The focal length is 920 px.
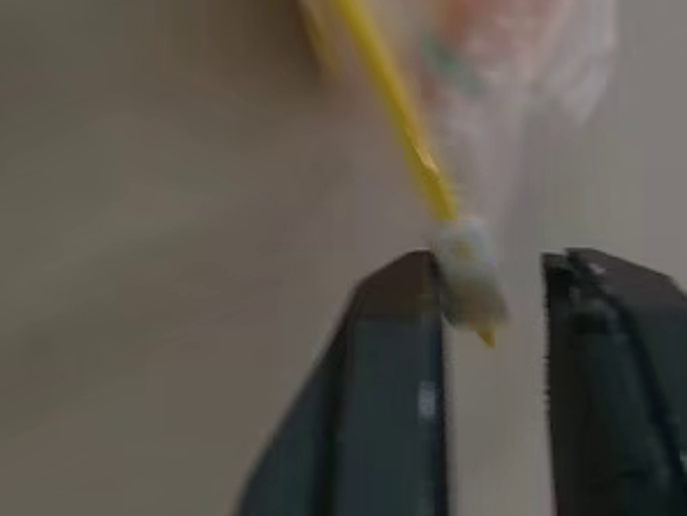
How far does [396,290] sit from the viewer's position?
0.086m

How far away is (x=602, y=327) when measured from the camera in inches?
2.94

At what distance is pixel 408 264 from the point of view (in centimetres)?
9.2

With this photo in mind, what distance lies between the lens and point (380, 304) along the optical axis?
83mm

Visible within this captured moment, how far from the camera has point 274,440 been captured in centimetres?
7.1
